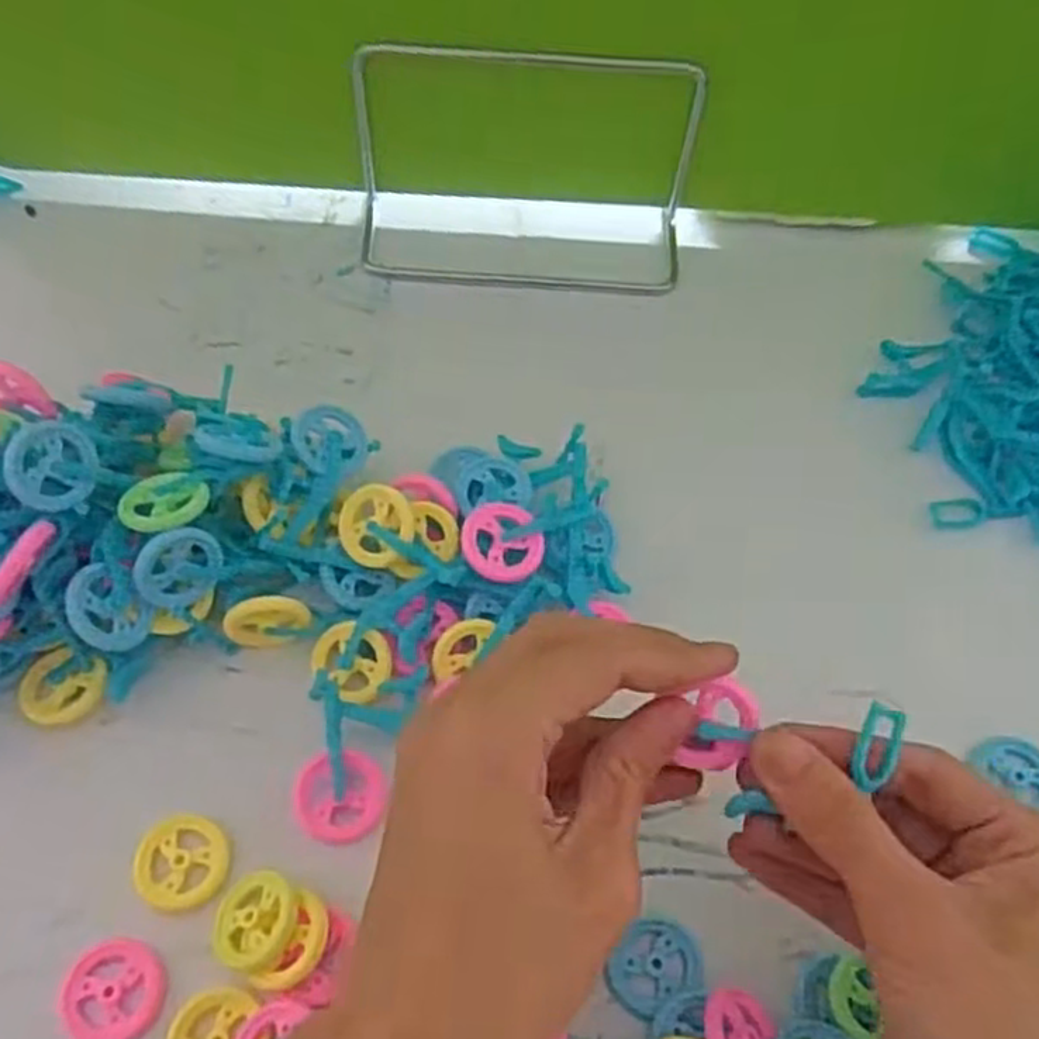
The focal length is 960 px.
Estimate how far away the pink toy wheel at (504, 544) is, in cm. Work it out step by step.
Endpoints: (459, 543), (545, 543)
Actual span ≈ 3.1 cm
Span in pixels = 545 − 459 = 86 px
Distance = focal length × actual span / span in pixels = 960 × 3.1 / 86 = 34.6 cm
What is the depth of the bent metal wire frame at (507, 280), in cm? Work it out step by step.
Endpoints: (357, 147), (696, 147)
Actual span ≈ 15.0 cm
Span in pixels = 696 − 357 = 339 px
Distance = focal length × actual span / span in pixels = 960 × 15.0 / 339 = 42.5 cm
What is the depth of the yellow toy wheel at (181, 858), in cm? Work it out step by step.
Endpoints: (132, 861), (231, 861)
Actual span ≈ 3.2 cm
Span in pixels = 231 − 132 = 99 px
Distance = focal length × actual span / span in pixels = 960 × 3.2 / 99 = 31.0 cm
